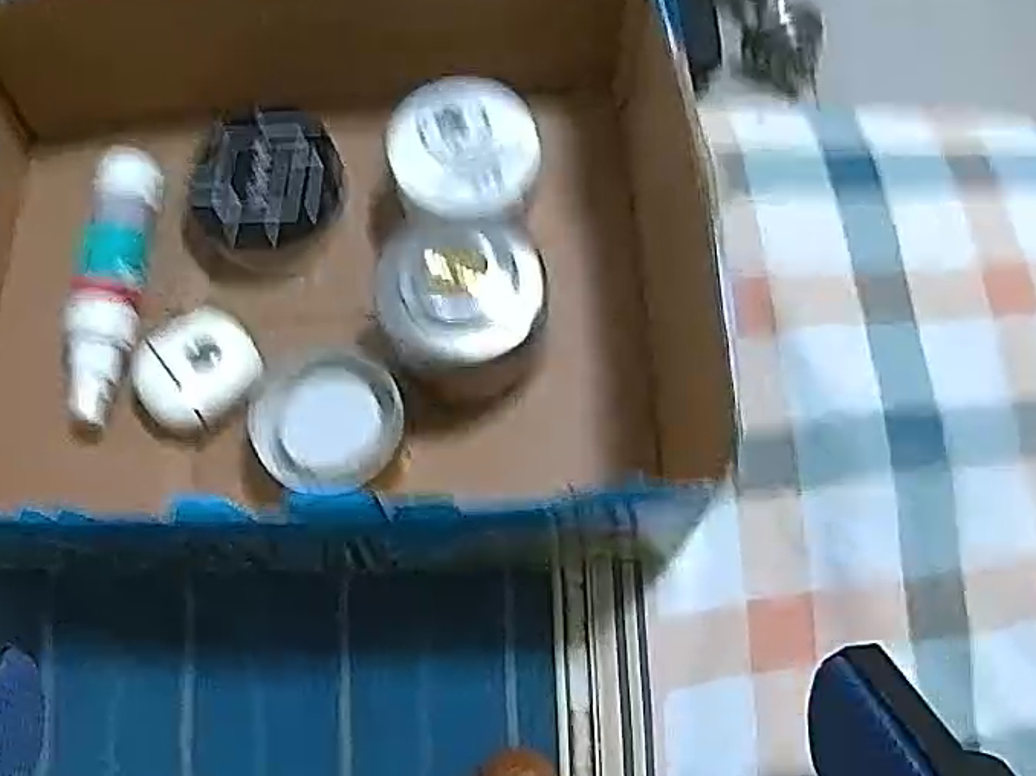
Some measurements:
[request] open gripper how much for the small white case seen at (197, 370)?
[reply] About 5.8 cm.
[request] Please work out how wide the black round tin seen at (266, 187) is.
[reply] Looks like 7.4 cm.
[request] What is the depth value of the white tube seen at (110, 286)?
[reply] The depth is 41.5 cm.
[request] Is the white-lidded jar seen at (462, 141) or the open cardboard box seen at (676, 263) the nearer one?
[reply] The open cardboard box, I think.
